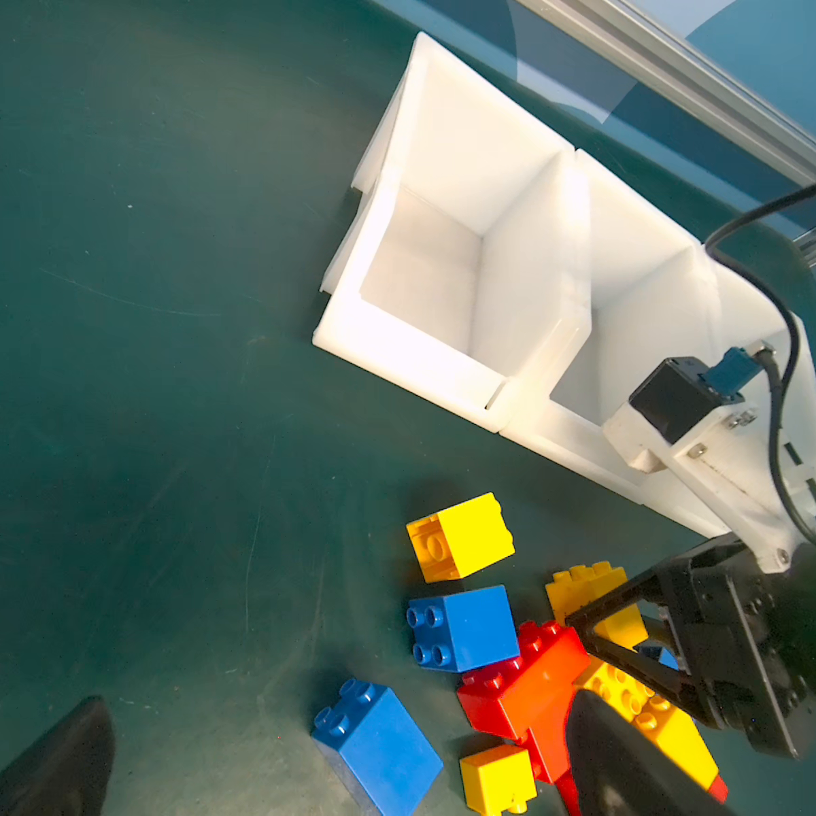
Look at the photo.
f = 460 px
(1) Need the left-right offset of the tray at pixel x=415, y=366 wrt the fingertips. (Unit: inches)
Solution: Something like 1.6 in to the right.
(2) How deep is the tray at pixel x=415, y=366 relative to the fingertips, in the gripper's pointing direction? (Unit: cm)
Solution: Roughly 17.4 cm ahead of the tips.
